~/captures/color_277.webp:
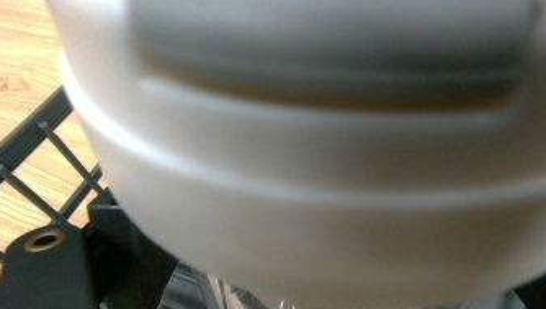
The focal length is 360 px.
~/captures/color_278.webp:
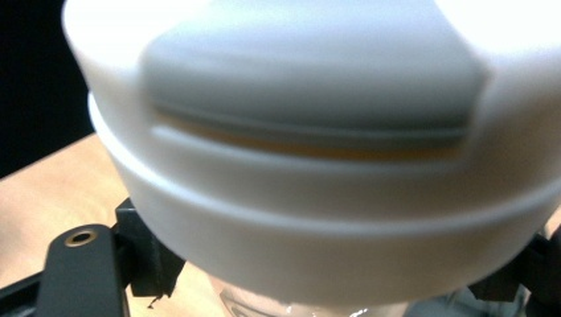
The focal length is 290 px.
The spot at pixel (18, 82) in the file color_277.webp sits 12 inches from the camera.
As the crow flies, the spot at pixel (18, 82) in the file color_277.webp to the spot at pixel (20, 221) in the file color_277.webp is 6 inches.
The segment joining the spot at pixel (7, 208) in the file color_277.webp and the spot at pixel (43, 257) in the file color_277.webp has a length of 8 inches.
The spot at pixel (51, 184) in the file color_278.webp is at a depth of 14 inches.
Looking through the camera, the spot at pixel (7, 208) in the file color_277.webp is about 9 inches away.
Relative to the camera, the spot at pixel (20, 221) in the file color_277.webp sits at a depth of 9 inches.
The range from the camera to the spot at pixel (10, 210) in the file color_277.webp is 9 inches.
